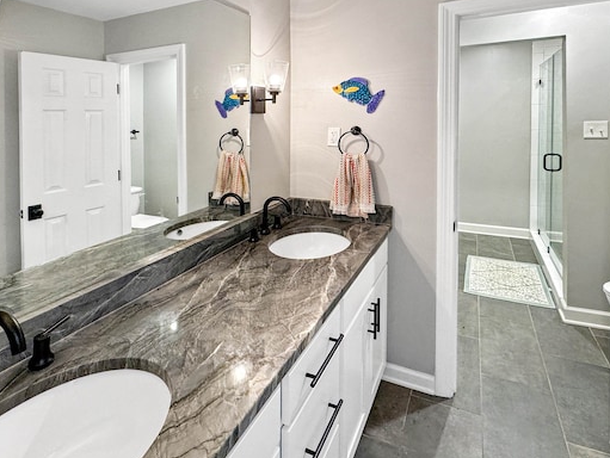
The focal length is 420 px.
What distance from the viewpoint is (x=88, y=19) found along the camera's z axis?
1.22 meters

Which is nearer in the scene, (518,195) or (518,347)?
(518,347)

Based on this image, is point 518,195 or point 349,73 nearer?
point 349,73

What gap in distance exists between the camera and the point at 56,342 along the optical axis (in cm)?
109

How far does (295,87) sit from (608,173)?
2.16 meters

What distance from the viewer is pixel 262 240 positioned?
6.80ft

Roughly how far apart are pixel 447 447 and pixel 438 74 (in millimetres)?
1750

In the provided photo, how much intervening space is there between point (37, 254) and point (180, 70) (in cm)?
89

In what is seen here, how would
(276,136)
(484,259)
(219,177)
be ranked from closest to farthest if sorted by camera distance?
(219,177), (276,136), (484,259)

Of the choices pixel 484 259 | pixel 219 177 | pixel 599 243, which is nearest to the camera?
pixel 219 177

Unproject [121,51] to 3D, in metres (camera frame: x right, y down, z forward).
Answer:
(-0.60, -0.58, 1.34)

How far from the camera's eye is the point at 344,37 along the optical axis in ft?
7.51

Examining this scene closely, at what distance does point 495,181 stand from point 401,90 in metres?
3.70

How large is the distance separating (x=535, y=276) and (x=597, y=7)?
90.1 inches

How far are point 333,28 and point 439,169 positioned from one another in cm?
99

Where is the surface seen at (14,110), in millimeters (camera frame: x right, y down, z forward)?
(-736, -302, 1049)

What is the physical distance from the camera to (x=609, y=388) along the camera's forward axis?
2.27 metres

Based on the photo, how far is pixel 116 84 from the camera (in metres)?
1.33

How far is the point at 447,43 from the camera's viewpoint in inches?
80.3

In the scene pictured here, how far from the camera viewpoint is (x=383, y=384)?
2.37 metres

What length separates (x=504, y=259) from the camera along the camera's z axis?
4501 mm

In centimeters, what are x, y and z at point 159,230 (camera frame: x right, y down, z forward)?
(-55, 1, 159)

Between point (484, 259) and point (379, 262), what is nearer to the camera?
point (379, 262)
